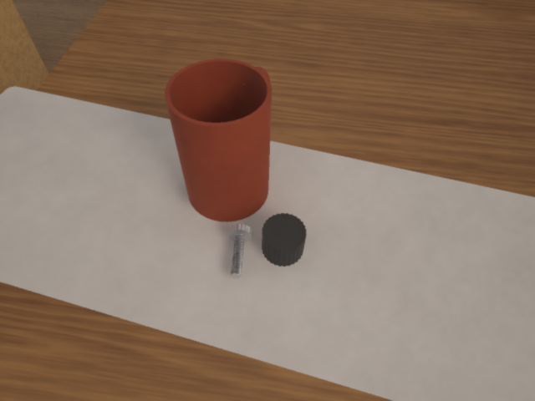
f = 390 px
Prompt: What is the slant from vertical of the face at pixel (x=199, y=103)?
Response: 0°

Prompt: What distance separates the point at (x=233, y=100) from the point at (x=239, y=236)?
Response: 107 mm

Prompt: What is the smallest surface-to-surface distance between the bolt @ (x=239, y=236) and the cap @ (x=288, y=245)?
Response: 8 mm

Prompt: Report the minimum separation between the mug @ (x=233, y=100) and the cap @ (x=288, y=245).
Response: 24 mm

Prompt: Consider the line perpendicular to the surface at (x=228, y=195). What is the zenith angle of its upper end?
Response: 90°

